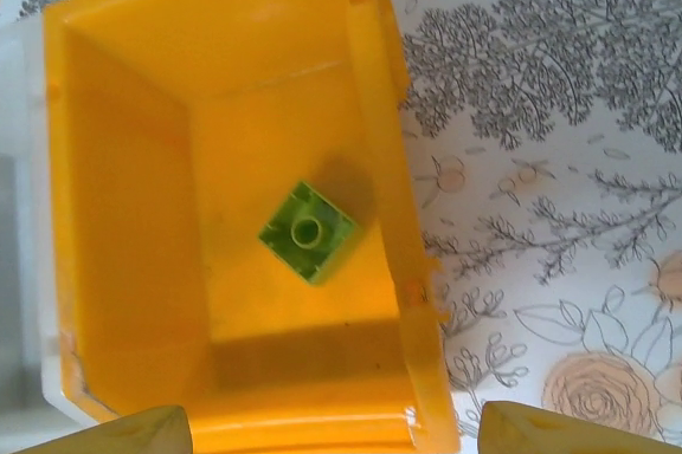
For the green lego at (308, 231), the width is 0.031 metres.
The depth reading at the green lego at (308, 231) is 0.191 metres.
